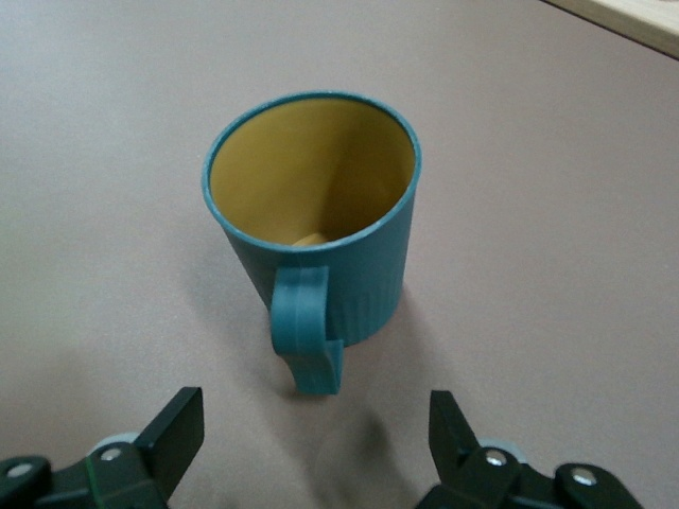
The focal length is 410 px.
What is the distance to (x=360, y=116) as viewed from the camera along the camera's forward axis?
17.2cm

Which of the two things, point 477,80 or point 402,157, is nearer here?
point 402,157

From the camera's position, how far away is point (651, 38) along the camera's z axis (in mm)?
332

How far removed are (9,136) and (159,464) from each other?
0.340 metres

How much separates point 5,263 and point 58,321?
0.066 m

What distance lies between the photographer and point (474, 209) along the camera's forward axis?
10.01 inches

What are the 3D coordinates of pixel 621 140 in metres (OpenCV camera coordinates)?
(0.190, -0.081, 0.278)

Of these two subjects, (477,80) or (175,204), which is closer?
(175,204)

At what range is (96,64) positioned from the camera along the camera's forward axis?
38.1cm

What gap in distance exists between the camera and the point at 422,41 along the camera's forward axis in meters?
0.363

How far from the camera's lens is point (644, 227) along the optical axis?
0.238m

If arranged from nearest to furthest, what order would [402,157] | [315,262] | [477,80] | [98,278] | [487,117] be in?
[315,262] < [402,157] < [98,278] < [487,117] < [477,80]

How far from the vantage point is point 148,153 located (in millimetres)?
305

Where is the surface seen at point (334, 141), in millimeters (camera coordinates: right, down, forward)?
(-4, -54, 187)

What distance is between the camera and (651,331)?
0.667 feet

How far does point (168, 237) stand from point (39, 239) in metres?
0.087

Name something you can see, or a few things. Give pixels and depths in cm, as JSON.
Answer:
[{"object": "cup", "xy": [313, 217], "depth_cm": 23.5}]

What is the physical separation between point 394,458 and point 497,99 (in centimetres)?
26.5
